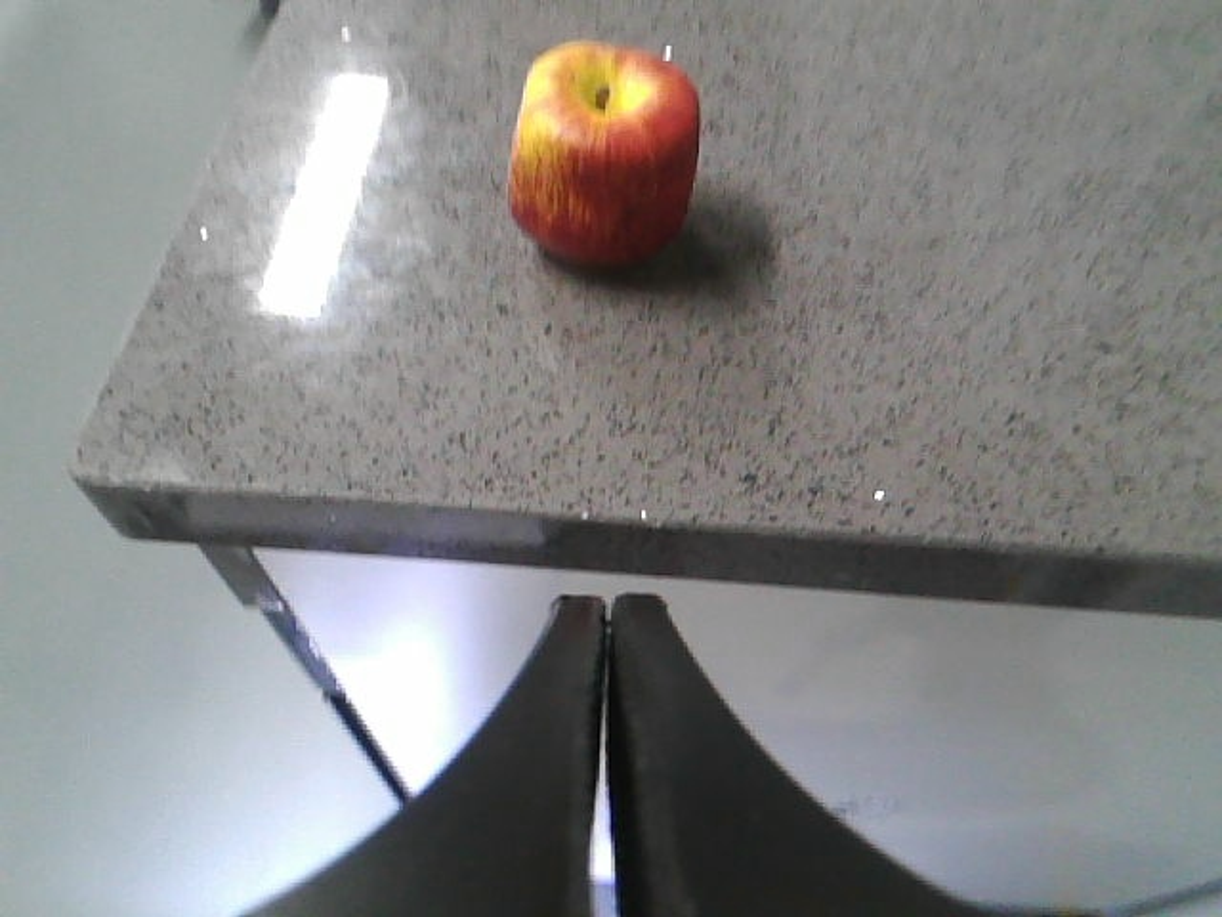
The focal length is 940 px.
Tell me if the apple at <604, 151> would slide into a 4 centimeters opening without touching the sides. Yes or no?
No.
